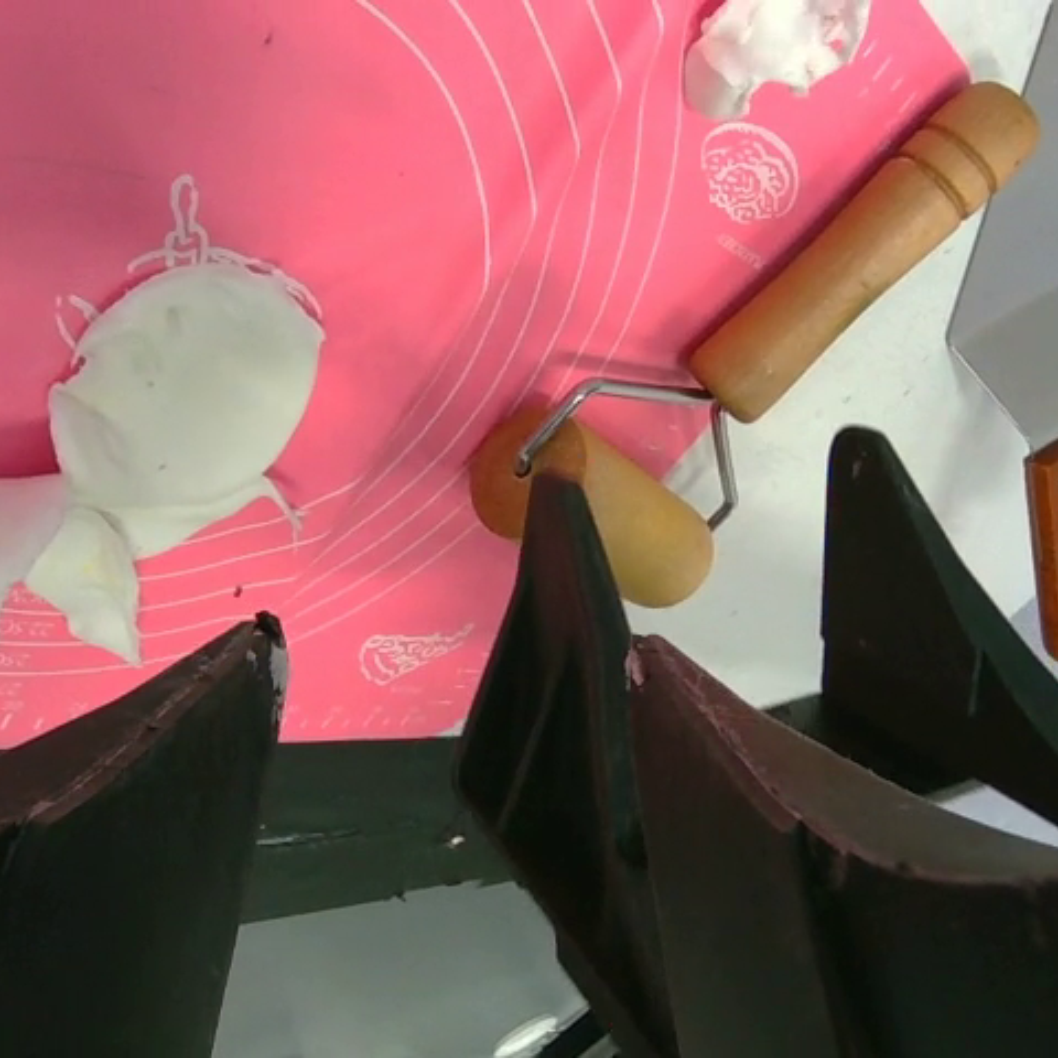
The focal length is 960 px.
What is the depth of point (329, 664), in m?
0.332
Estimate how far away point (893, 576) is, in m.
0.238
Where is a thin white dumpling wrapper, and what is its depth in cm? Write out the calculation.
Location: (181, 402)
Opposite edges: (51, 390), (313, 383)
Span in pixels = √((313 - 51)² + (390 - 383)²) = 262 px
Physical span ≈ 5.9 cm
Depth = focal length × physical span / span in pixels = 960 × 5.9 / 262 = 21.6 cm
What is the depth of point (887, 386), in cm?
38.3
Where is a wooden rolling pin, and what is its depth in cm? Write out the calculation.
Location: (966, 148)
Opposite edges: (836, 216), (898, 279)
Span in pixels = √((898 - 836)² + (279 - 216)²) = 88 px
Physical span ≈ 2.6 cm
Depth = focal length × physical span / span in pixels = 960 × 2.6 / 88 = 28.4 cm
